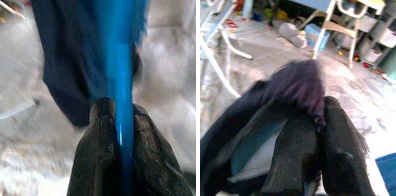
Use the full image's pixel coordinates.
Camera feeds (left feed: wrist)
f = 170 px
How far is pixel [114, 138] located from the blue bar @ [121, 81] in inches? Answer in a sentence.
Pixel [114, 138] and the blue bar @ [121, 81] sit about 0.9 inches from each other.
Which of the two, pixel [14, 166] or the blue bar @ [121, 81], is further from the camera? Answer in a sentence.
Between pixel [14, 166] and the blue bar @ [121, 81], the more distant from the lens is pixel [14, 166].
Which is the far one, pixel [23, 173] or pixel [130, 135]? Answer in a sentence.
Looking at pixel [23, 173] and pixel [130, 135], the one further back is pixel [23, 173].
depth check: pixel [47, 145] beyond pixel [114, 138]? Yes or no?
Yes
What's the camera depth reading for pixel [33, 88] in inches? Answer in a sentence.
The camera is separated from pixel [33, 88] by 45.1 inches.
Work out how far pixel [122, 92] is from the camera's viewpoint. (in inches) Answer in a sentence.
Pixel [122, 92] lies at roughly 2.7 inches from the camera.
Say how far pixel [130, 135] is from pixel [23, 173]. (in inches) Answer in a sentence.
The real-world distance between pixel [130, 135] and pixel [23, 173] is approximately 35.2 inches.
